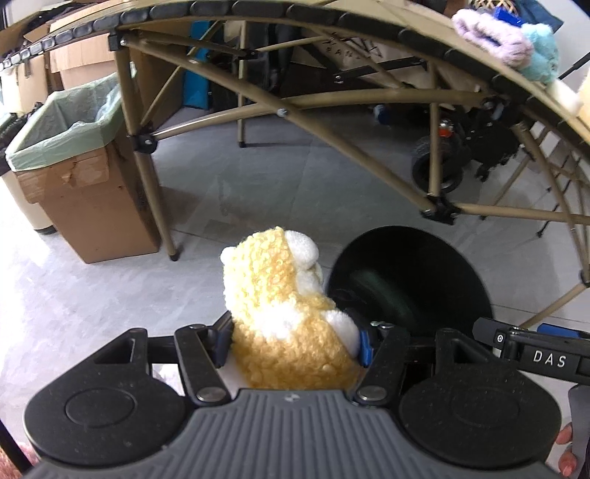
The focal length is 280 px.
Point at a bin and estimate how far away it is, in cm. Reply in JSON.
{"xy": [70, 158], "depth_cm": 29.6}
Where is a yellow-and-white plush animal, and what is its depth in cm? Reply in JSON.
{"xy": [294, 340], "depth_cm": 10.7}
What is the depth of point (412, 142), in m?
0.950
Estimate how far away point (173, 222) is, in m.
0.618
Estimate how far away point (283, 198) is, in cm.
69.7
